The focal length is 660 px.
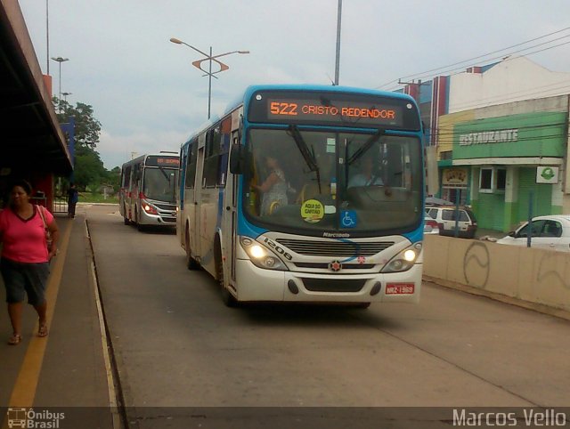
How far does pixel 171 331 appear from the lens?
322 inches

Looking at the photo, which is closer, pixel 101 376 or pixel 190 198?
pixel 101 376

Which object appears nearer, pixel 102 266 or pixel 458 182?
pixel 102 266

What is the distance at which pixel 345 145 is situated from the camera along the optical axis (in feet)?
27.7

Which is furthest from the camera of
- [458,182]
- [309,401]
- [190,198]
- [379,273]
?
[458,182]

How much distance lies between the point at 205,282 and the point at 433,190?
553 cm

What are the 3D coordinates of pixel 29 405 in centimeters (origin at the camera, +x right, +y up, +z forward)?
(-202, -151, 521)

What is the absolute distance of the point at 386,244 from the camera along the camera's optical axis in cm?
836

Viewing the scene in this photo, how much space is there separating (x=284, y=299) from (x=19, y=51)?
4.37m

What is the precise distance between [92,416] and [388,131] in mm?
5252

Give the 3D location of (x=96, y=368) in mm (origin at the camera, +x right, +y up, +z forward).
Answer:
(-1824, -1488, 6371)

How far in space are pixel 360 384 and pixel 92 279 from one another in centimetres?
778

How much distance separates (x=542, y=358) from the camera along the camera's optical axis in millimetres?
7430

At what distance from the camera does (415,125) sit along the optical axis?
28.5ft

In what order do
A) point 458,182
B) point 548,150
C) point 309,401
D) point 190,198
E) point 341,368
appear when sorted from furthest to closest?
point 458,182 → point 548,150 → point 190,198 → point 341,368 → point 309,401

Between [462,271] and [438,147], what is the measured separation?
28.6 m

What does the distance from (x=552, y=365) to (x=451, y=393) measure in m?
1.89

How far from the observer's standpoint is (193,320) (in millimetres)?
8906

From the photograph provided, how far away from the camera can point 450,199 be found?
131 feet

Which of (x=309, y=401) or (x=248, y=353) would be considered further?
(x=248, y=353)

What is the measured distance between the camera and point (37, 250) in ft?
22.8

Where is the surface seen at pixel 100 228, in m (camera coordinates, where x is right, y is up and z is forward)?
(-7.97, -0.60, 28.38)

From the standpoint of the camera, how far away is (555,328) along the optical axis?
928cm
